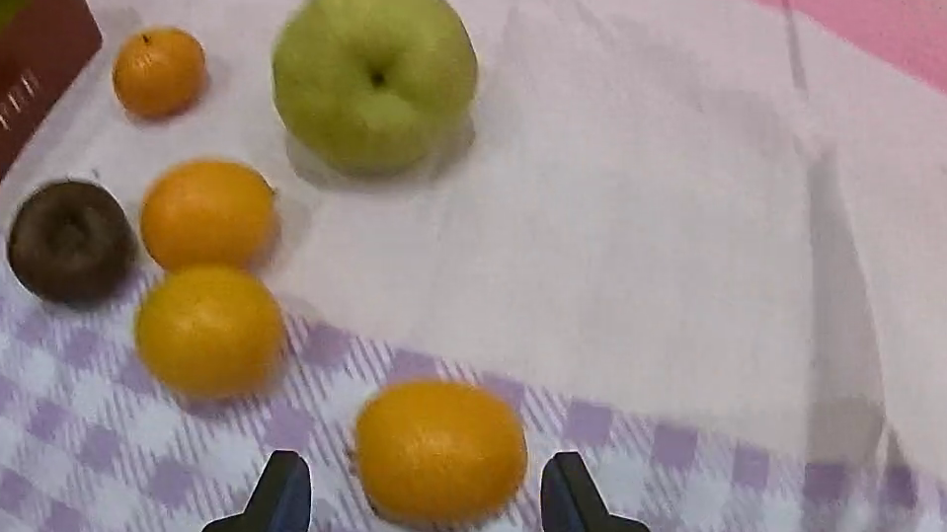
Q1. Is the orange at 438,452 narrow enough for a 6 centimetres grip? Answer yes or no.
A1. yes

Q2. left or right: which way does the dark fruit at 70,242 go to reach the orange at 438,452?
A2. right

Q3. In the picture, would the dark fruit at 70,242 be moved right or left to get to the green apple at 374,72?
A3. right

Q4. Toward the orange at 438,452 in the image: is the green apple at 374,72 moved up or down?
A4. down

